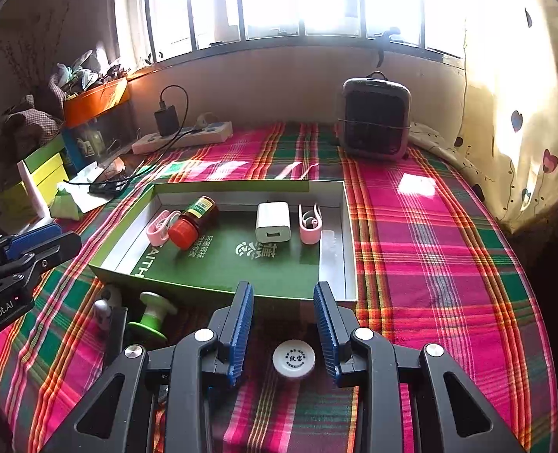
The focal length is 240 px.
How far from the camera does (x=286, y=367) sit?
127mm

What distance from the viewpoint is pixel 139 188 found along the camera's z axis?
0.35 meters

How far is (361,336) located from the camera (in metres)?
0.07

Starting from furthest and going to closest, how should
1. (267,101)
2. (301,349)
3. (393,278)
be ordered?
(267,101), (393,278), (301,349)

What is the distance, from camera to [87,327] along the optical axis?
0.532 feet

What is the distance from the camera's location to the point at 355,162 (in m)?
0.36

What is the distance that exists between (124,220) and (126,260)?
45 mm

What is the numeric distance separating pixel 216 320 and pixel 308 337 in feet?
0.31

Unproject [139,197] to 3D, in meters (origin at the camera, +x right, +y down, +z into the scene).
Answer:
(-0.221, -0.047, 0.329)

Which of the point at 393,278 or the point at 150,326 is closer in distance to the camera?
the point at 150,326

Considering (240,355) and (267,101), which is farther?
(267,101)

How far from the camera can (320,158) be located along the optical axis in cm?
37.7

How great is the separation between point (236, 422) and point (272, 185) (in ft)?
0.74

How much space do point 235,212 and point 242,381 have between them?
18.5cm

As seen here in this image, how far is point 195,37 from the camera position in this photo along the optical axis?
0.44 meters

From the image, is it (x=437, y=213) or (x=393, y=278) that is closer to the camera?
(x=393, y=278)

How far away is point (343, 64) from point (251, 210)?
0.41 metres

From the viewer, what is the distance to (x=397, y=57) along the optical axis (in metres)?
0.38

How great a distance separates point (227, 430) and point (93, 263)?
0.19m

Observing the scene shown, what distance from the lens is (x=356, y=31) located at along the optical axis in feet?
1.26

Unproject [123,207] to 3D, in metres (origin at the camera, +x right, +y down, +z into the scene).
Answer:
(-0.238, -0.030, 0.308)

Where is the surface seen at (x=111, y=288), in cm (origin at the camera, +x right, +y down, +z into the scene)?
(-15.0, 5.5, 17.1)

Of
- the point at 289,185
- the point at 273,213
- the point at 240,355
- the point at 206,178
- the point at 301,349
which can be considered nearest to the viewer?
the point at 240,355
